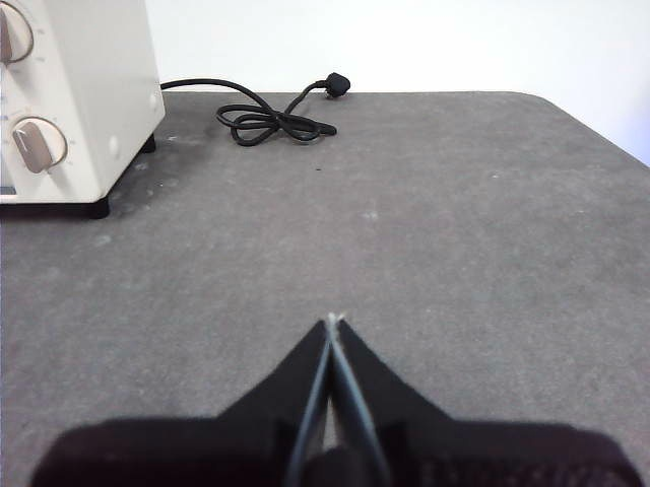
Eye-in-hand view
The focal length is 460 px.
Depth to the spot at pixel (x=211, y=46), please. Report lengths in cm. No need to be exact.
Around 68 centimeters
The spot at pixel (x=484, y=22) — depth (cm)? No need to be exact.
Around 68 centimeters
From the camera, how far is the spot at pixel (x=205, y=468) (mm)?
Around 52 millimeters
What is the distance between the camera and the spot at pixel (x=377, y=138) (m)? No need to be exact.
Around 0.57 meters
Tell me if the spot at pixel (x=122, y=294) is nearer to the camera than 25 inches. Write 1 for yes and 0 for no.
1
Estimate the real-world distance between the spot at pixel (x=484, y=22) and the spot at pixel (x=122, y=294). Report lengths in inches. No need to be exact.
Around 25 inches
